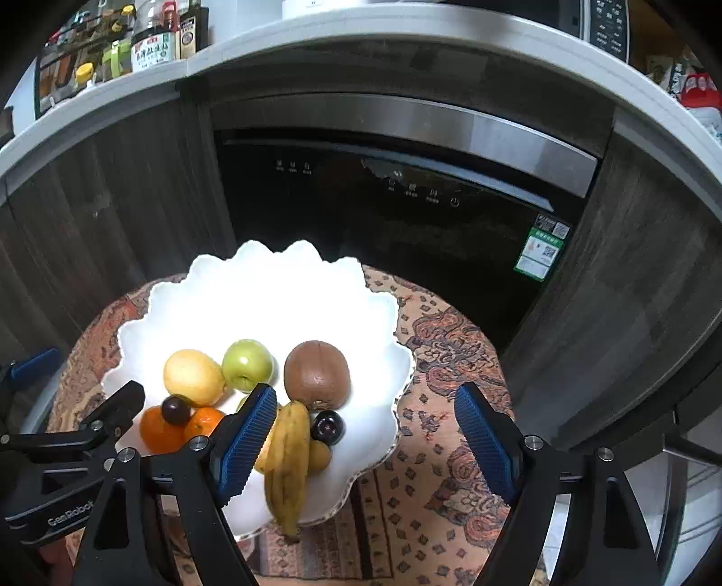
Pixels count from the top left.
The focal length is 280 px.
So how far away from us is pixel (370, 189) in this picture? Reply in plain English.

The distance between the lens and pixel (370, 189) is 35.1 cm.

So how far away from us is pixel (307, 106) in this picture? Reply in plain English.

The distance between the lens and pixel (307, 106) is 29.3 cm.

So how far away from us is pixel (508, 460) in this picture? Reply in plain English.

The distance between the lens and pixel (508, 460) is 6.6 cm.

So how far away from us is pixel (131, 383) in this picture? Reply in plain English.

The distance between the lens and pixel (131, 383) is 10.7 cm.

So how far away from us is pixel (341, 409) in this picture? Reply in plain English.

The distance between the lens and pixel (341, 409) is 23.0 cm.

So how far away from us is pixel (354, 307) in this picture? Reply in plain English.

The distance between the lens and pixel (354, 307) is 26.8 cm.

